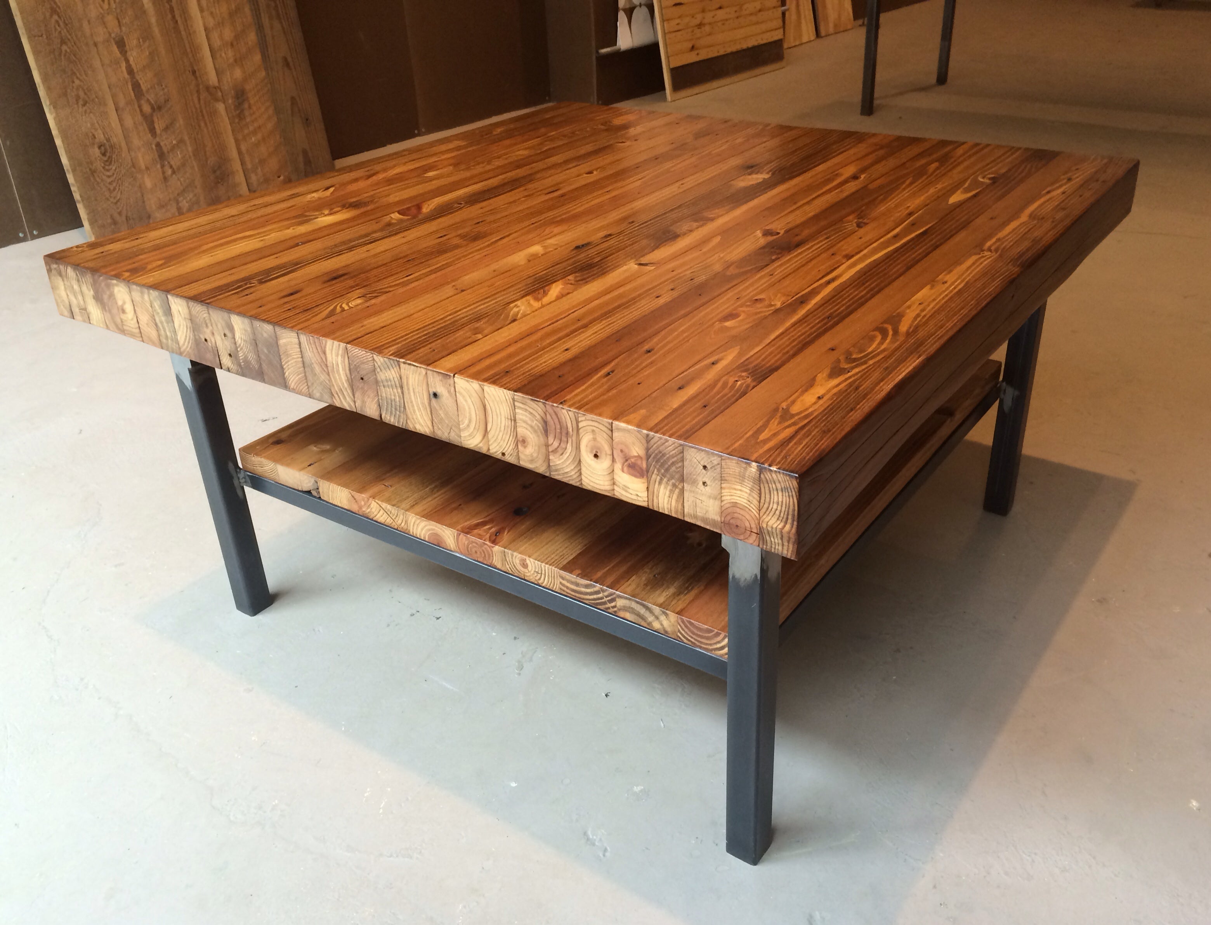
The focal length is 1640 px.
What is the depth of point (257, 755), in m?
2.087
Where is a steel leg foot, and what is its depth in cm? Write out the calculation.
Position in the image: (750, 697)
Opposite edges: (750, 862), (752, 547)
Size in the image = sqrt((752 - 750)**2 + (862 - 547)**2) = 315 px
True size ~ 34.7 cm
Distance = focal length * true size / size in the image = 1640 * 34.7 / 315 = 180.7 cm
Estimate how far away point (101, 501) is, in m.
2.673
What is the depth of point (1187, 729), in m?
2.067
